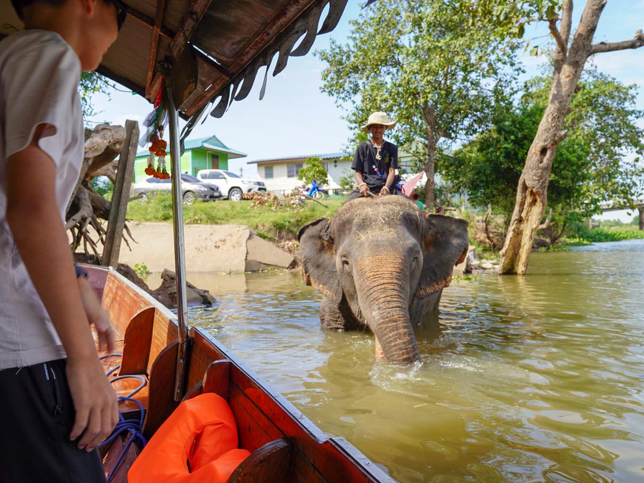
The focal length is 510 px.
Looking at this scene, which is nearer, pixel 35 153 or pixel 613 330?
pixel 35 153

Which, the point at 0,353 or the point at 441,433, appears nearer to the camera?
the point at 0,353

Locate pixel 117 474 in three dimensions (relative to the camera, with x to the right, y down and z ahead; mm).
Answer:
(-979, 1117, 2423)

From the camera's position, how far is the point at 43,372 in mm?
1146

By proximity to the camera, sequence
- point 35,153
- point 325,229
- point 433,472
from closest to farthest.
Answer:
point 35,153, point 433,472, point 325,229

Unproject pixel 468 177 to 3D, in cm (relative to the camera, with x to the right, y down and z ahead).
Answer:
(670, -296, 2375)

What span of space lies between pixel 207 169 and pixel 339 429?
2827 centimetres

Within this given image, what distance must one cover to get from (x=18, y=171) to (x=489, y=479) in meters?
3.25

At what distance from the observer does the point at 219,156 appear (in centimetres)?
4074

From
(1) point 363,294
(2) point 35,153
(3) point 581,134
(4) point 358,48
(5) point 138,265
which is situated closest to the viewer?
(2) point 35,153

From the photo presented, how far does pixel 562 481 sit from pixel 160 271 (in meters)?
14.6

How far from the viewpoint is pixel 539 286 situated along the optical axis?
1302 centimetres

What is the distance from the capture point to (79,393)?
1.16m

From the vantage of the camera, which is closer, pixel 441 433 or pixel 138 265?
pixel 441 433

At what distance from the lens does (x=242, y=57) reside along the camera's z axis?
2.98m

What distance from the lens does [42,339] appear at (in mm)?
1145

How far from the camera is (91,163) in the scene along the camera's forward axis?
9.88m

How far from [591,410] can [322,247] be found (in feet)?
12.7

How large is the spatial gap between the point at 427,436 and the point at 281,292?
858 centimetres

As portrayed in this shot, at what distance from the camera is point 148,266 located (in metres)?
16.9

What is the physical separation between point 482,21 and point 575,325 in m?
11.1

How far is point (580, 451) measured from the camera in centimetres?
373

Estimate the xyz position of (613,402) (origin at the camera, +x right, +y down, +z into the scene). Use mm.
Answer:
(2609, 1437, 4729)
